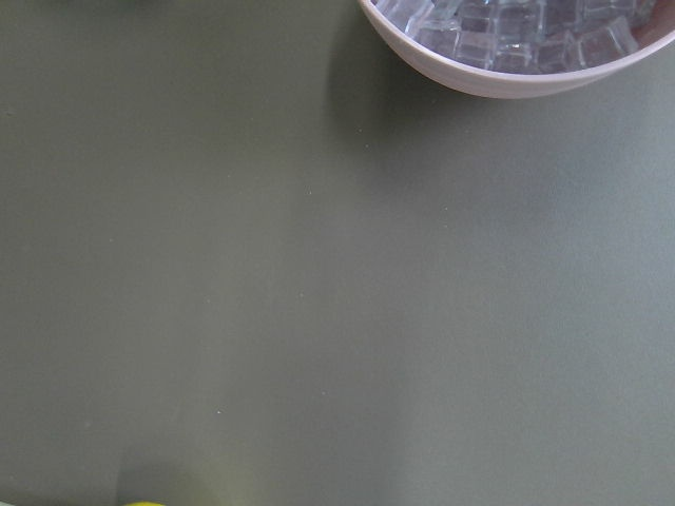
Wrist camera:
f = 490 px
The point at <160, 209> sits 13.5 in from the camera.
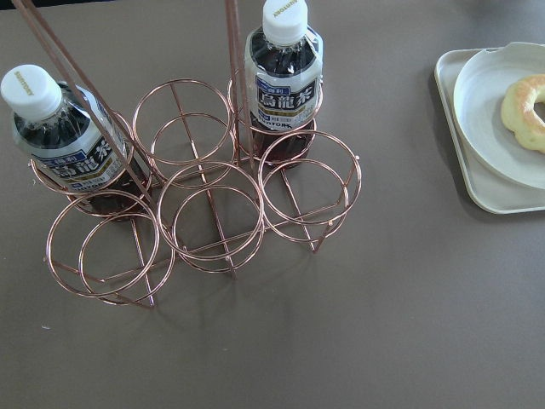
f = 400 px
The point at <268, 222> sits 15.4 in from the camera.
